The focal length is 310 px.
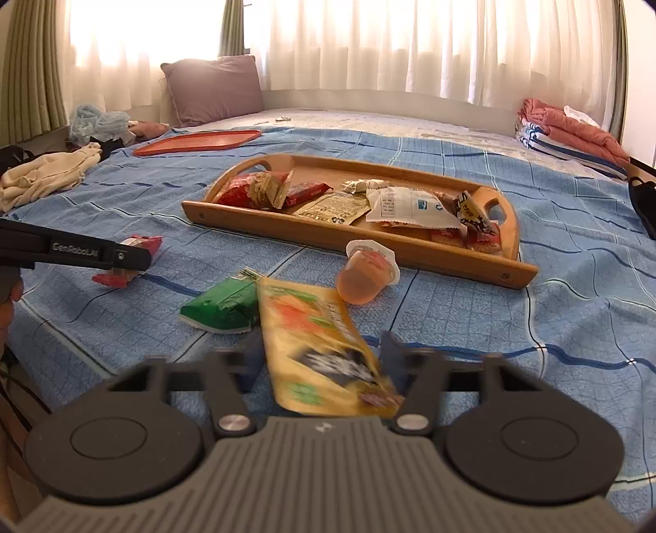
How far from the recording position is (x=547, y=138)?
0.966 meters

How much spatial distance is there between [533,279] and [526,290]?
0.029 metres

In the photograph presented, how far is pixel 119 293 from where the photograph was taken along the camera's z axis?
0.213m

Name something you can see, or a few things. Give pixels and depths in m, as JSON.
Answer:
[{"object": "blue bedspread", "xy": [513, 328], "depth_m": 0.189}, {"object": "red bag", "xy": [246, 191], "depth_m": 0.320}, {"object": "wooden tray", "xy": [410, 254], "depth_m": 0.261}, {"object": "yellow-orange pouch", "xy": [320, 349], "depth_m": 0.133}, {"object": "white wrapper", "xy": [406, 207], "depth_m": 0.287}]

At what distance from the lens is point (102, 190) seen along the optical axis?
0.451 metres

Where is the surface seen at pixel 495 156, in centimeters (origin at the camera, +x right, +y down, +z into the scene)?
(39.9, -24.8, 61.0)

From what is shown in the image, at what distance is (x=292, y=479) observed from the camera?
0.041 meters

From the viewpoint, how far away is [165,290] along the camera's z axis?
0.223m

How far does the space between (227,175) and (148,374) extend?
0.341 meters

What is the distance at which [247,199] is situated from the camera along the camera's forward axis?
0.321 meters

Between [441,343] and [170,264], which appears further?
[170,264]

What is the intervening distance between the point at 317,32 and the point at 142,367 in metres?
1.902

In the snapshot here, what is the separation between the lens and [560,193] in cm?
49.1

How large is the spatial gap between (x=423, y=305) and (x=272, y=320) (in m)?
0.126

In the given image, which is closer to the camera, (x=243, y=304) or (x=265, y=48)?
(x=243, y=304)

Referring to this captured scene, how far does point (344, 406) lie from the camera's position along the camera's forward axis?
107 mm

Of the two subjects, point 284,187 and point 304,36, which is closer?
point 284,187

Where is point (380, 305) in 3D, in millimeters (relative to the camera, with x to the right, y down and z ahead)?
(40, 32, 220)
